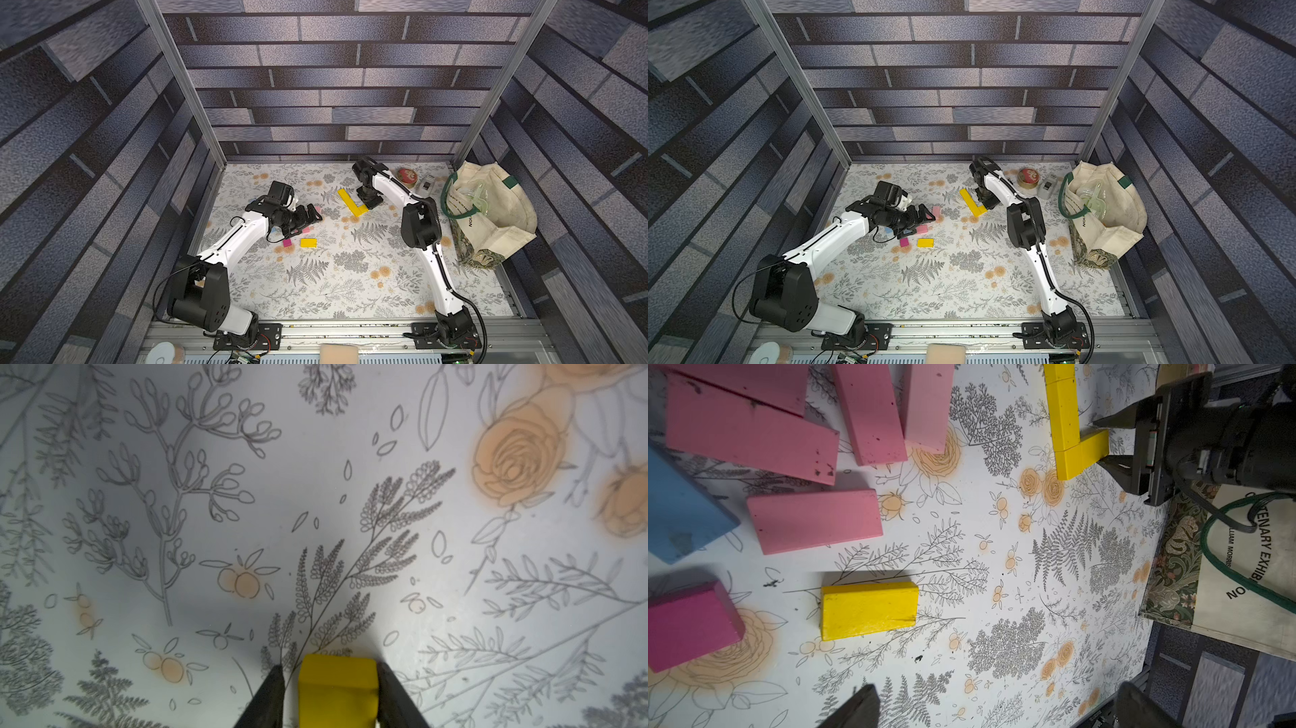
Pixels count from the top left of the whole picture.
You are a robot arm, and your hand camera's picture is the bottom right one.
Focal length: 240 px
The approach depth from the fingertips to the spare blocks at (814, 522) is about 68 mm.
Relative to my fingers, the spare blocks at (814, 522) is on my left.
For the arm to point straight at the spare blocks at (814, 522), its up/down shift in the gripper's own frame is 43 mm up.
